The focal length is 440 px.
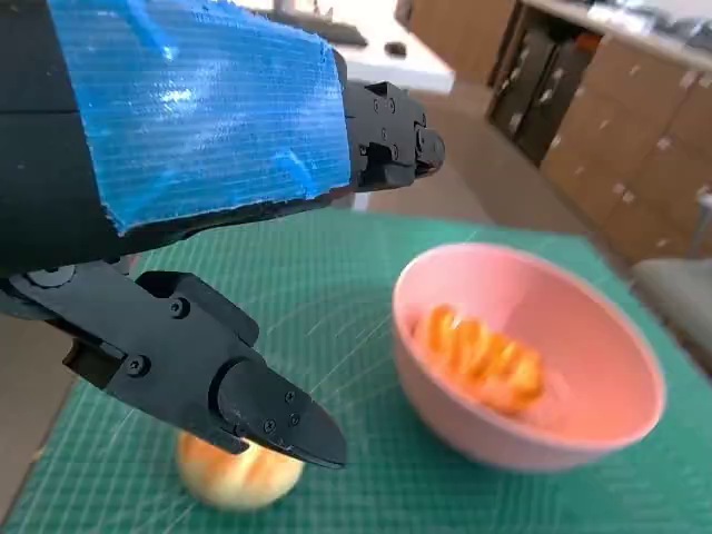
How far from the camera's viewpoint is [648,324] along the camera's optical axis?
51.2 centimetres

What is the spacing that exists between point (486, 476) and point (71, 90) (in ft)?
1.138

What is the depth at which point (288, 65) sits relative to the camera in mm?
73

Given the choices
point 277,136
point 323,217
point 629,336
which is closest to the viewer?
point 277,136

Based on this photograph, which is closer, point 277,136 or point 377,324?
point 277,136

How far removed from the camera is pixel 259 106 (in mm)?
69

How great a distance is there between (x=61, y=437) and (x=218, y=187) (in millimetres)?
301

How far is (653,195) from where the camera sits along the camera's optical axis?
1.941m

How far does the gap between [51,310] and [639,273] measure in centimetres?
150.2

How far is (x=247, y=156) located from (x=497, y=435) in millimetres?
237

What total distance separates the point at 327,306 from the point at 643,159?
2148 millimetres

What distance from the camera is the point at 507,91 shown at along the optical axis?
9.927ft

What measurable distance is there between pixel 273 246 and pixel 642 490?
15.75 inches

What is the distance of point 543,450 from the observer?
9.82 inches

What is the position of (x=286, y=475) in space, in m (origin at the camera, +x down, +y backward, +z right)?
(0.123, -0.258, -0.041)

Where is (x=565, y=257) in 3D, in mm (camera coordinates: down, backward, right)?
(-17, -596, 289)

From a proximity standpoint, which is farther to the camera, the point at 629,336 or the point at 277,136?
the point at 629,336

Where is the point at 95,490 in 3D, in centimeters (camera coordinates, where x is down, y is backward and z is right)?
(13.4, -26.3, -15.8)

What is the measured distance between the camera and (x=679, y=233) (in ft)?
5.990

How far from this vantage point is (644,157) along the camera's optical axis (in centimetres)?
199.2

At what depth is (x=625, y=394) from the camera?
1.038 feet

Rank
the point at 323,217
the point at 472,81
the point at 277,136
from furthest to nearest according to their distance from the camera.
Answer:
the point at 472,81, the point at 323,217, the point at 277,136

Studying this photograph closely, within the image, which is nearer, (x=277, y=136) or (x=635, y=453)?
(x=277, y=136)
